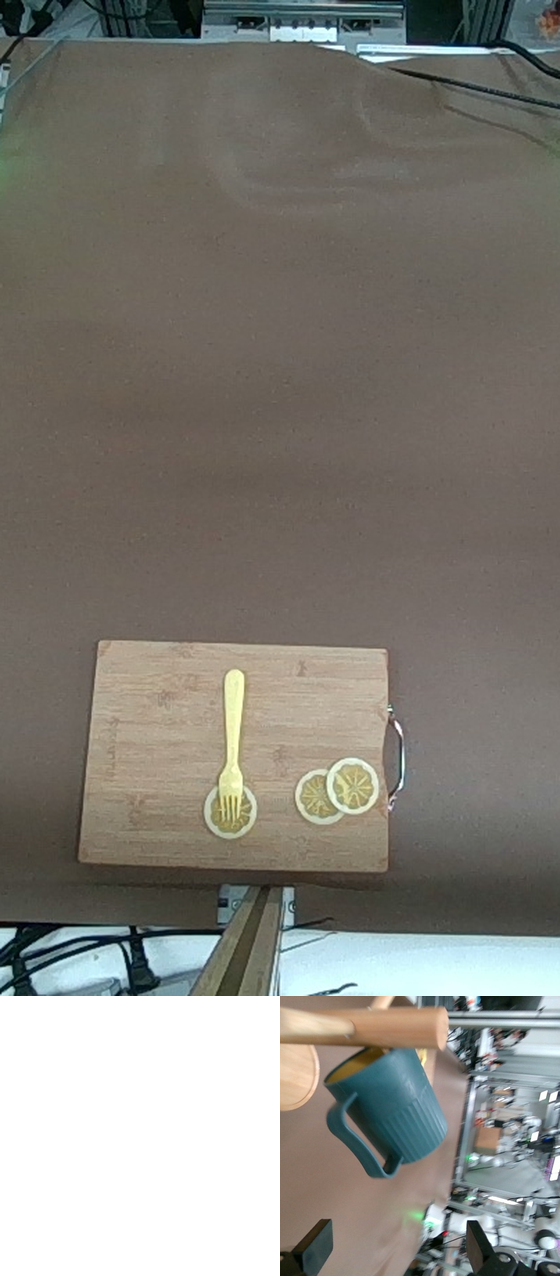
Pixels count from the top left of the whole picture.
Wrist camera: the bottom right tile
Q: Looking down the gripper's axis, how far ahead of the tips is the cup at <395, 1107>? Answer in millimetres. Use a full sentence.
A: Moving straight along its axis, the tool tip reaches the level of the cup at <395, 1107> after 9mm.
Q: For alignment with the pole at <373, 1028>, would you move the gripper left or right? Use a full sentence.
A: With respect to the fingers, the pole at <373, 1028> is located on the left.
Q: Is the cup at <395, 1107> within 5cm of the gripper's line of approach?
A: Nope.
